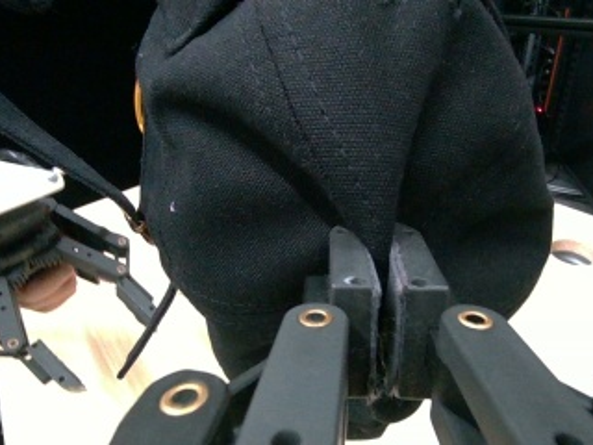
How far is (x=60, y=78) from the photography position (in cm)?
105.8

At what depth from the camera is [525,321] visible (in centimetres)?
33.7

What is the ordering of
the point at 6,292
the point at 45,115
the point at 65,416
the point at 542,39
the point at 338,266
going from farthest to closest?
the point at 542,39
the point at 45,115
the point at 65,416
the point at 6,292
the point at 338,266

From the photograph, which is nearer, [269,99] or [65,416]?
[269,99]

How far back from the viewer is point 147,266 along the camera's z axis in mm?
494

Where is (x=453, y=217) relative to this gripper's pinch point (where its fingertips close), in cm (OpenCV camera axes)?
(2.8, -0.8, 0.5)

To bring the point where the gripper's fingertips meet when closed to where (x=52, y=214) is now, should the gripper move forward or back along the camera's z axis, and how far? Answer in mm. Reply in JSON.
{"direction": "forward", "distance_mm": 185}

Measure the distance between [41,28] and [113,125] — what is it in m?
0.274

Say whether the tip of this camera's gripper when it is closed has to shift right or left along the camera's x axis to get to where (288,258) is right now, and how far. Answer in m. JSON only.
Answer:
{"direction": "left", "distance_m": 0.020}

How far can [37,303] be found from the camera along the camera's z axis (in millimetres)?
320

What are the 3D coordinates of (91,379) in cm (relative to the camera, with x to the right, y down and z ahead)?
(-17.9, 13.8, 36.9)

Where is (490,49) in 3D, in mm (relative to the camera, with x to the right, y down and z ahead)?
(47, -42, 94)

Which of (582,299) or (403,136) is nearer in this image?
(403,136)

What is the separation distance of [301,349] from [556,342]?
0.342 m

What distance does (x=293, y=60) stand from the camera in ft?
0.290

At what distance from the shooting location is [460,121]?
9.6cm

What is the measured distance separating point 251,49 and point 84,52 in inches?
45.81

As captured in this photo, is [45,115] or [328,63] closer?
[328,63]

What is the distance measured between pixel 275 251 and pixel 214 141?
30 mm

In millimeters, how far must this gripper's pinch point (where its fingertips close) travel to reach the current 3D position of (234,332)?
46

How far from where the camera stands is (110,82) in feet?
3.693

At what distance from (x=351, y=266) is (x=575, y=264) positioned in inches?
16.00

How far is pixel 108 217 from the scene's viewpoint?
1.985 ft

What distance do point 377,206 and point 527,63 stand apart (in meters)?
1.813

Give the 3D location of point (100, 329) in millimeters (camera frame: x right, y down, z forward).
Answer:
(-194, 107, 419)

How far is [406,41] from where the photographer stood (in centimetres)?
8.7

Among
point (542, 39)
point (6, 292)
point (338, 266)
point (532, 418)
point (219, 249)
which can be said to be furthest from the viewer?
point (542, 39)
